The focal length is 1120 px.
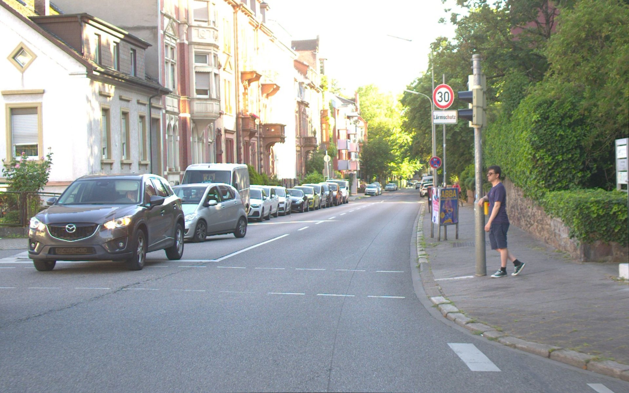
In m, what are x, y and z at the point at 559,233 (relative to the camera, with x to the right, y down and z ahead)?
(5.07, 0.83, 23.07)

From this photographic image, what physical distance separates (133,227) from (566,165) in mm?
9017

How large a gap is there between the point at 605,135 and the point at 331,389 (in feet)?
49.5

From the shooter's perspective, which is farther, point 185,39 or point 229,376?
point 185,39

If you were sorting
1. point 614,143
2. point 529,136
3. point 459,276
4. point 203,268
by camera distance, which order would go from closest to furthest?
point 459,276 → point 203,268 → point 614,143 → point 529,136

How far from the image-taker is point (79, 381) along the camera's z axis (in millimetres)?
8556

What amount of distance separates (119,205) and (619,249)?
8.33m

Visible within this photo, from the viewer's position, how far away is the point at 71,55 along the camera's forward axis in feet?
136

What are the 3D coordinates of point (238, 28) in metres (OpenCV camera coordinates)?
(-4.73, -10.48, 72.06)

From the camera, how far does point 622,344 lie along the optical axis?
10.3 meters

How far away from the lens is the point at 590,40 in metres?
22.9

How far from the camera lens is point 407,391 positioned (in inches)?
330

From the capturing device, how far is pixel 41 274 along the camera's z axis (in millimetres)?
18305

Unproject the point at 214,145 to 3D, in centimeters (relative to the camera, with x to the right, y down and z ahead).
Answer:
(-543, -255, 6194)

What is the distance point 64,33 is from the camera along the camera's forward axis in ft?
138

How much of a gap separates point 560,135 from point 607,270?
19.0 ft

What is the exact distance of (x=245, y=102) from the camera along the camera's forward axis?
241 feet

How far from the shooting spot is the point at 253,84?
252 feet

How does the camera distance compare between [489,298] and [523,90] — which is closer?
[489,298]

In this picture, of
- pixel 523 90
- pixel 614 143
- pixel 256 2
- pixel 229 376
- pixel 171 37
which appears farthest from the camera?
pixel 256 2

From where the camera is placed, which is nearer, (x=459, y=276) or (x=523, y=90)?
(x=459, y=276)

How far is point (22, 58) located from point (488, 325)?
33084 millimetres

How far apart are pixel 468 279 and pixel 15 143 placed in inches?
1118
